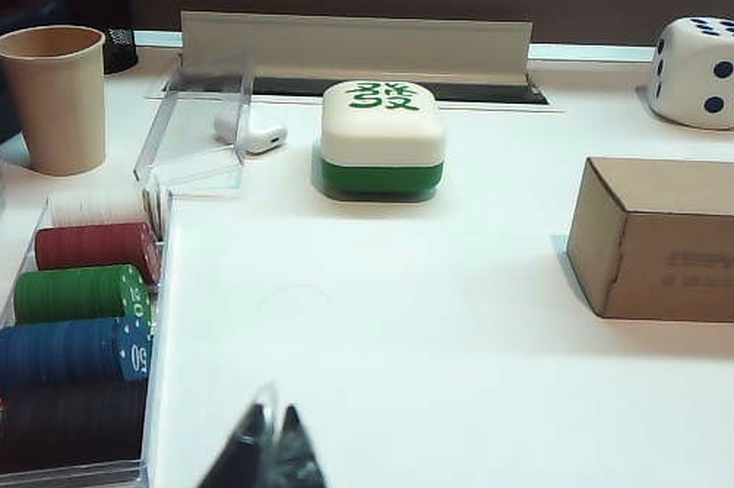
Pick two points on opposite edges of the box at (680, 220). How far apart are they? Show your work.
Actual span: about 8.9 cm
Endpoints: (677, 318), (683, 161)
Span in pixels = sqrt((683 - 677)^2 + (318 - 161)^2) = 157 px
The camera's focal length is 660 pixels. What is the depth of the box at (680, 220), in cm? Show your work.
Distance = focal length * actual span / span in pixels = 660 * 8.9 / 157 = 37.4 cm
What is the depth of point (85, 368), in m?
0.28
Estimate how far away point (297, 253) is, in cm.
41.0
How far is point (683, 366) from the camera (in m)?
0.33
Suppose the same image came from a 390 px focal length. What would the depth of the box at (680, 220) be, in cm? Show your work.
Distance = focal length * actual span / span in pixels = 390 * 8.9 / 157 = 22.1 cm
